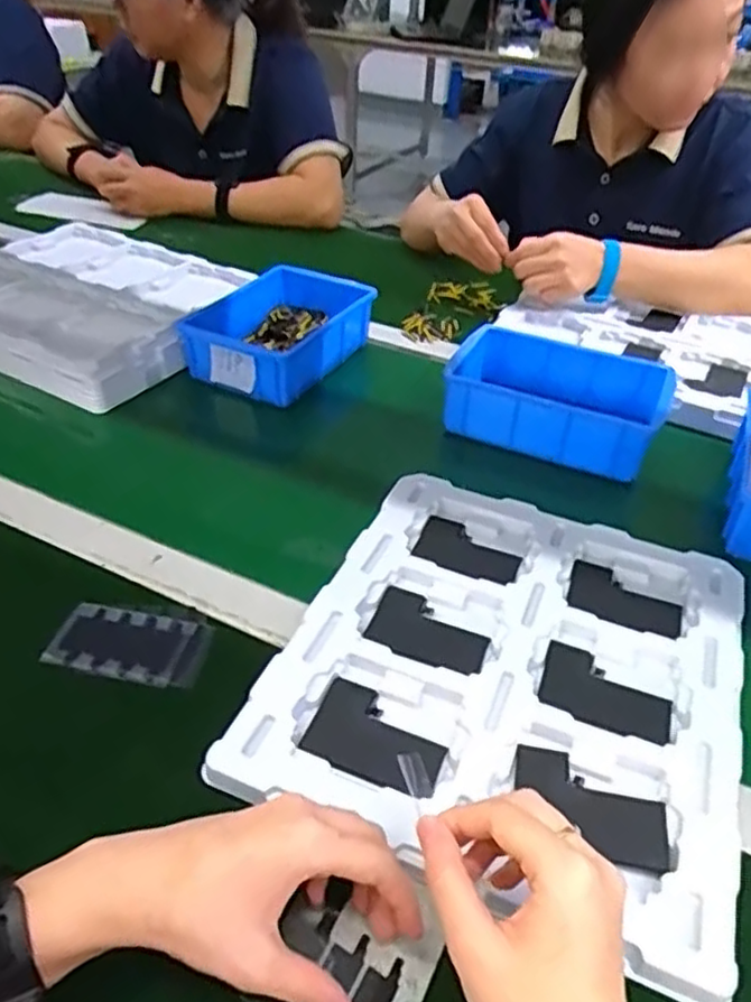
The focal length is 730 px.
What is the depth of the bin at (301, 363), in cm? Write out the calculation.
Edge pixels: (201, 381), (370, 287)
Physical size ≈ 21.1 cm
Apparent size = sqrt((370 - 201)^2 + (381 - 287)^2) = 193 px
Distance from the camera = focal length * physical size / apparent size = 730 * 21.1 / 193 = 79.8 cm
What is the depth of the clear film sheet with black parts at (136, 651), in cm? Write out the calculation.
Edge pixels: (56, 631), (206, 655)
Physical size ≈ 10.0 cm
Apparent size = sqrt((206 - 56)^2 + (655 - 631)^2) = 152 px
Distance from the camera = focal length * physical size / apparent size = 730 * 10.0 / 152 = 48.0 cm
